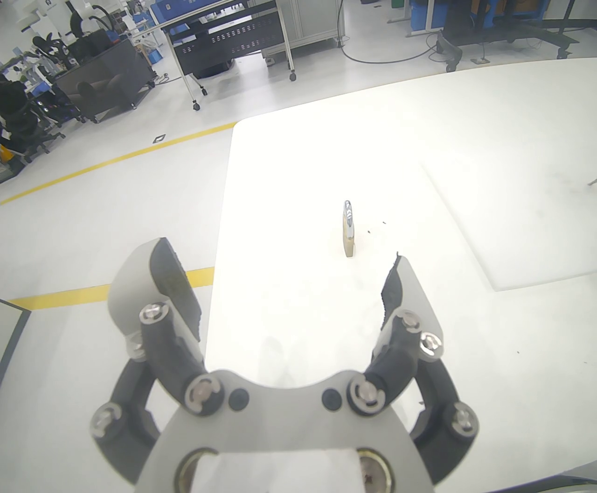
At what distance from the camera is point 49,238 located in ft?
5.863

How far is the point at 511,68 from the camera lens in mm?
396

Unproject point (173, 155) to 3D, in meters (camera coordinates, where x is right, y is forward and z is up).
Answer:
(-1.082, 2.030, 0.838)

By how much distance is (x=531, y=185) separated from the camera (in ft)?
0.839

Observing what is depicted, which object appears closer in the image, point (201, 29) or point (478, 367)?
point (478, 367)

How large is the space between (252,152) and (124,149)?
9.095ft

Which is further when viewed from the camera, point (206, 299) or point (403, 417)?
point (206, 299)

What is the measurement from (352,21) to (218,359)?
4.752 m

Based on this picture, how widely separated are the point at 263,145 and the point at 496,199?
0.368 metres

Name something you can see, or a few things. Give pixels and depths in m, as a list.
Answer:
- padlock [348,228]: 0.229 m

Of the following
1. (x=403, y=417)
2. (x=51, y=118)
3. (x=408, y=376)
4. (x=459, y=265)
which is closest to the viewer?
(x=408, y=376)

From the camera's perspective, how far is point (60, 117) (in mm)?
3465

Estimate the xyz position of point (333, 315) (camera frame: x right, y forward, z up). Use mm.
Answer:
(45, 233, -73)

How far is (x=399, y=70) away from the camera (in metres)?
1.992

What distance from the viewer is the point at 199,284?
117.5cm

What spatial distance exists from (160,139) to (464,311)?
283.9cm

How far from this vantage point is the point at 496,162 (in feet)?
0.936

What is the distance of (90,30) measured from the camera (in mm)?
2652
